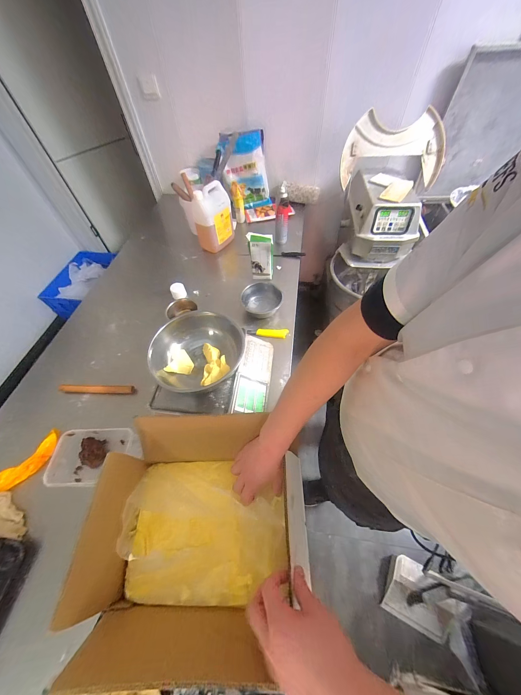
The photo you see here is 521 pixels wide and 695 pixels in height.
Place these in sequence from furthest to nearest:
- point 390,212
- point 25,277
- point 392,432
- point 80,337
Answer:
point 25,277, point 390,212, point 80,337, point 392,432

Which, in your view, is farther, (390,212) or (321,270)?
(321,270)

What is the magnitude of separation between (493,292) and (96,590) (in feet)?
2.25

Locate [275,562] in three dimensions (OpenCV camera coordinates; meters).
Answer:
(0.029, 0.415, 0.462)

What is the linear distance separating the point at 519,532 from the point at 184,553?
53.9 cm

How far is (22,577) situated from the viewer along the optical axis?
23.45 inches

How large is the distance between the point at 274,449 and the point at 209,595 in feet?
0.97

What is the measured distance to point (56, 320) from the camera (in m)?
2.22

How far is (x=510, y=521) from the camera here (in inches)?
6.72

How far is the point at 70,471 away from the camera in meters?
0.70

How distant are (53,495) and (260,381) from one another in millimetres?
682

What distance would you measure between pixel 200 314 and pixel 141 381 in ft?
1.12

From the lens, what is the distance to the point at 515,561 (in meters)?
0.17

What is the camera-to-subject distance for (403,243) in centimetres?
117.5

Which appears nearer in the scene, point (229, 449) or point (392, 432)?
point (392, 432)

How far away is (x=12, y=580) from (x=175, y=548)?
455 millimetres

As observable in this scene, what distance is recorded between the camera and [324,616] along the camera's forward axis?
1.050 feet

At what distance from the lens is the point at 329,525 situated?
1.32 metres

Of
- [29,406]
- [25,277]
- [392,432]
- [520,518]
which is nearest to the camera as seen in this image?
[520,518]

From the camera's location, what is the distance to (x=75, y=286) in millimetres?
2005

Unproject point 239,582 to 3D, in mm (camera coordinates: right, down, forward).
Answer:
(-41, 455, 465)

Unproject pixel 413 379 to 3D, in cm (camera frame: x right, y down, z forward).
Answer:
(16.7, 3.5, 26.1)

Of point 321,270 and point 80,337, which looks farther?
point 321,270
